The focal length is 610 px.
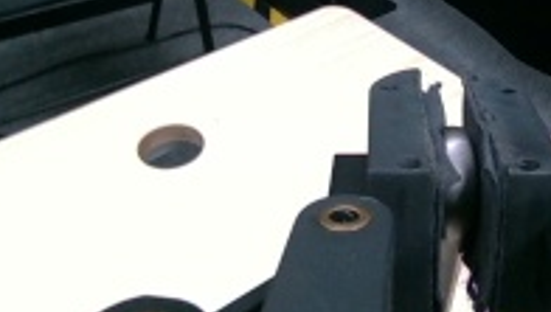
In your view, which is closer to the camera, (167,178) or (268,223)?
(268,223)

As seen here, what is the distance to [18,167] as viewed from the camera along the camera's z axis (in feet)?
1.60

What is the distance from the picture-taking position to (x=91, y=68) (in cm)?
161.3

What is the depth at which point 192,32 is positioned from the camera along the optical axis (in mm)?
1715

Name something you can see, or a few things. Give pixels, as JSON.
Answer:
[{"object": "silvery handle", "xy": [454, 170]}]

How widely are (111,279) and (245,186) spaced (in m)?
0.11

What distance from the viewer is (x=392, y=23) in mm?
1598

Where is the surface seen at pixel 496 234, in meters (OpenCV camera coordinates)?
(0.029, 0.011, 0.079)

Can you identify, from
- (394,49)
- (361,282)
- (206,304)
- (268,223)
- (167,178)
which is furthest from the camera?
(394,49)

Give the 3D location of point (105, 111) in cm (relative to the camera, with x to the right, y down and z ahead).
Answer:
(-13.5, -3.8, 53.2)

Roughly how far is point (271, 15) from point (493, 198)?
5.743 feet

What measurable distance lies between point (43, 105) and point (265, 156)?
1160mm

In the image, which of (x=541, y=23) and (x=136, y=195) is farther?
(x=541, y=23)

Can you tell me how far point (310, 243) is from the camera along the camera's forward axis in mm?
68

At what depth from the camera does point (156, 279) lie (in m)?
0.41

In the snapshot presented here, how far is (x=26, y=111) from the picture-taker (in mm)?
1505

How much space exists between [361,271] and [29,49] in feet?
5.78

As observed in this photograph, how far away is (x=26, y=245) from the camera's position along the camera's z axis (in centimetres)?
43.8
